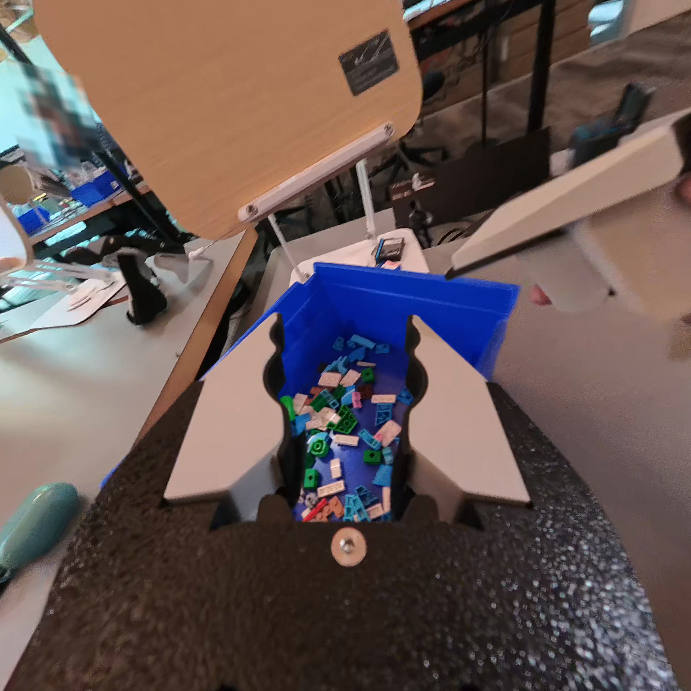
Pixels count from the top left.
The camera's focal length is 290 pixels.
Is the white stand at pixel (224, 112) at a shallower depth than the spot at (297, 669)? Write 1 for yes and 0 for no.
0
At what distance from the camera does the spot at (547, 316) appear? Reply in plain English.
Looks like 0.305 meters.
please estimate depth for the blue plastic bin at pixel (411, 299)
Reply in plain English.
Around 0.277 meters.
